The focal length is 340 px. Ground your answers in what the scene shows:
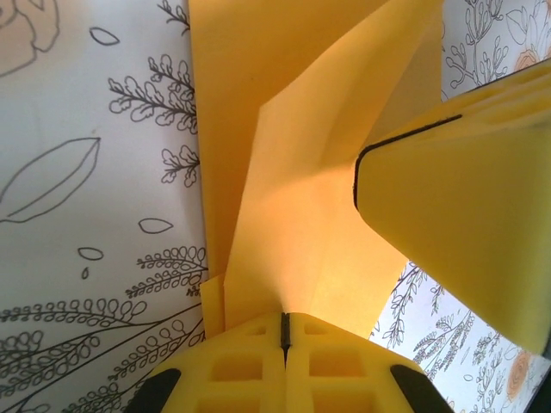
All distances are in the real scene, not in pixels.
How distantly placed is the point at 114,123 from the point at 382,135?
8.2cm

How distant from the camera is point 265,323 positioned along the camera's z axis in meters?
0.08

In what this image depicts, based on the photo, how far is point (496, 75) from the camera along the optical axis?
154 mm

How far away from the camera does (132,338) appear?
72mm

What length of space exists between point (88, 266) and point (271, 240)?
1.68 inches

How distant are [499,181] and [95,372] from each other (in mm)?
81

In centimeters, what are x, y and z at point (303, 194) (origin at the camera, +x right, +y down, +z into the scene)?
(0.7, -0.3, 9.3)

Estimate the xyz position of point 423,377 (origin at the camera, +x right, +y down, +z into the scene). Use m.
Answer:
(0.026, 0.031, 0.060)

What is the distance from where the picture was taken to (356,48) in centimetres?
9.7

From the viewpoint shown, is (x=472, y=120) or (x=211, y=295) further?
(x=211, y=295)

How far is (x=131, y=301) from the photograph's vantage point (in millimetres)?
71

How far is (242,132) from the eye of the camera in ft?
0.26

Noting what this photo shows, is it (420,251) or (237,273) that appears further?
(237,273)

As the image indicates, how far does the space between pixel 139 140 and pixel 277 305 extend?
0.06 metres

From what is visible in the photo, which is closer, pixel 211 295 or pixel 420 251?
pixel 420 251

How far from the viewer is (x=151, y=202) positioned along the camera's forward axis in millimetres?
70

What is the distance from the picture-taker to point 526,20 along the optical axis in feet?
0.54
